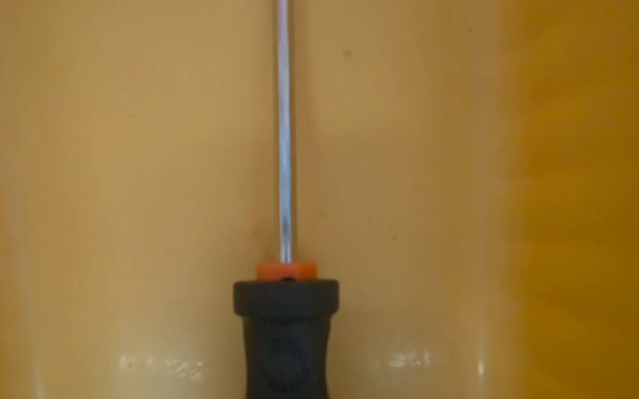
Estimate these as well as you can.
Prompt: please estimate depth for the screwdriver at (284,333)
(A) 0.138 meters
(B) 0.081 meters
Response: (B)

Prompt: How far into the scene is the point at (454,281), counting from the camera?
(A) 0.201 meters
(B) 0.106 meters
Response: (B)

Prompt: Which of the point at (354,242) and the point at (297,395) is the camera farther from?
(A) the point at (297,395)
(B) the point at (354,242)
Response: (B)

